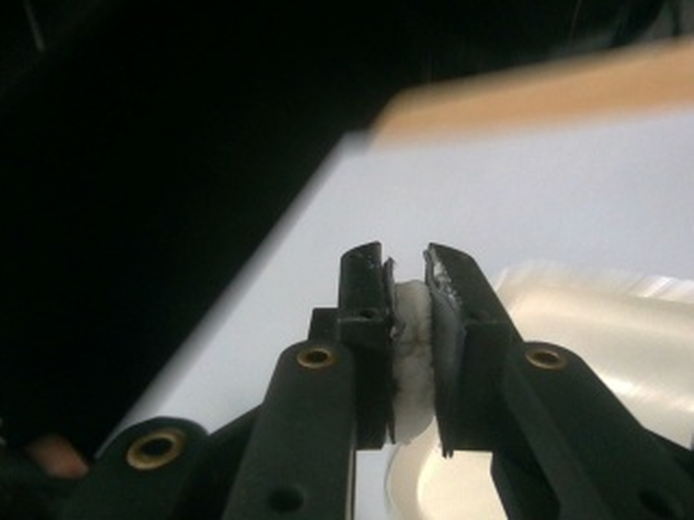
1. How far into the scene is the tray located at (658, 347), counting from the camera in millimetres? Number only.
216
2. Depth of point (434, 469) from the viewer in millimetres? Number only.
254
3. depth from camera for point (690, 349)
(in millimetres) Number only.
206
4. What depth would a depth sensor at the camera report for point (686, 150) in millimetres? Number only.
274
